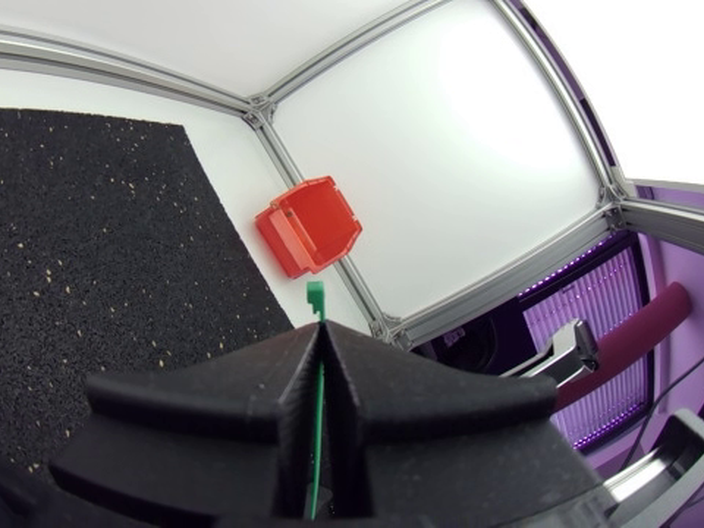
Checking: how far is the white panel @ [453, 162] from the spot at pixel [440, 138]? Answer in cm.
6.7 centimetres
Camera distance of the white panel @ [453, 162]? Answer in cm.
77.5 centimetres
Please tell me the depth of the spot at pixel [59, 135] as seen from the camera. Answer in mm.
230 millimetres
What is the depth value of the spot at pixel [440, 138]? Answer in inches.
30.2 inches
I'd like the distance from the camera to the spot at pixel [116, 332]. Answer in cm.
23.4 centimetres
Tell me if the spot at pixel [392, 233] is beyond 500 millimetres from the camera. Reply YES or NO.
YES
